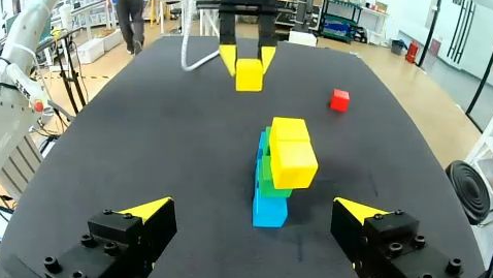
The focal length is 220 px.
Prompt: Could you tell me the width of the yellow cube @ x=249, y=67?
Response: About 30 millimeters across.

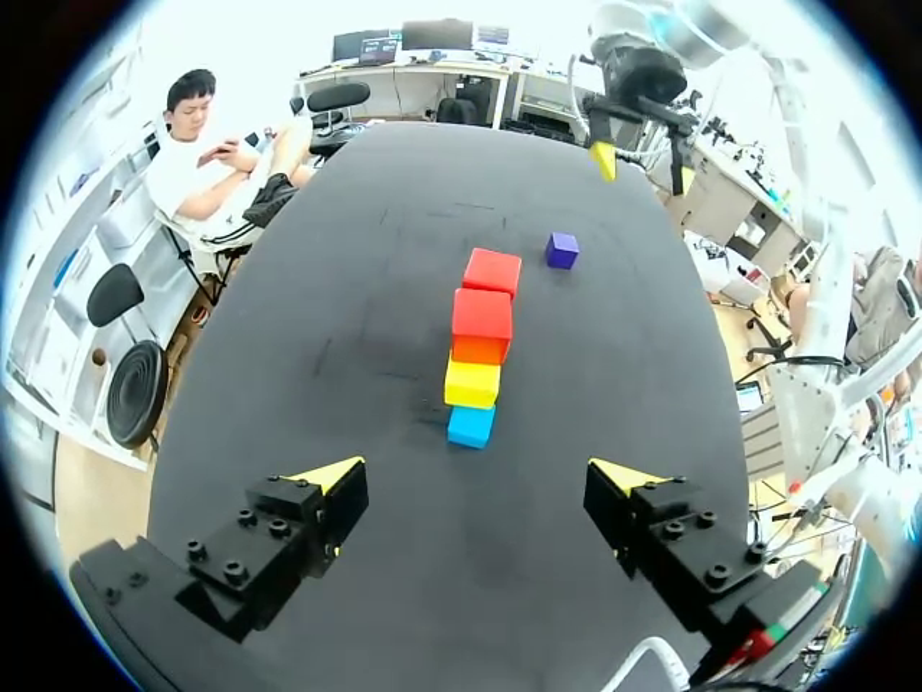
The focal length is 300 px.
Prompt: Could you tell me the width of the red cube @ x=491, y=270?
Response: About 30 millimeters across.

